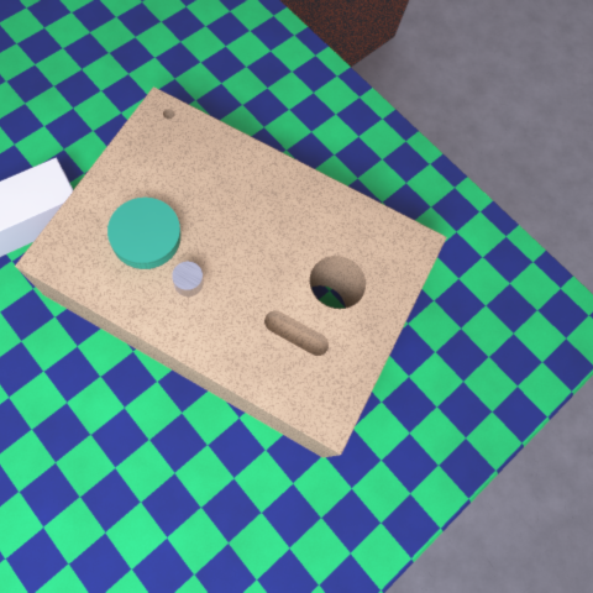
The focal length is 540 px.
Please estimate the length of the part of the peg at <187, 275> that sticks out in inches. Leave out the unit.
0.5
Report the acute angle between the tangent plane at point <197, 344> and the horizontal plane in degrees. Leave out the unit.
0
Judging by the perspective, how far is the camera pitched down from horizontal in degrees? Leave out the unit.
70
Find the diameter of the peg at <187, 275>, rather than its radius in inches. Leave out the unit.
0.7
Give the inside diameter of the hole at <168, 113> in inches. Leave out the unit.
0.3
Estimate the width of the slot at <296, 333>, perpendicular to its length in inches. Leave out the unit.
0.5
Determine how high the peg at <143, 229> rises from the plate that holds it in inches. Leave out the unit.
0.4
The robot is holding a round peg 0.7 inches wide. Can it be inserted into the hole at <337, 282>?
yep
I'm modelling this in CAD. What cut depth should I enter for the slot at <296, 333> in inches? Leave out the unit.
0.5
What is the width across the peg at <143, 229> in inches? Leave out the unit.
1.7
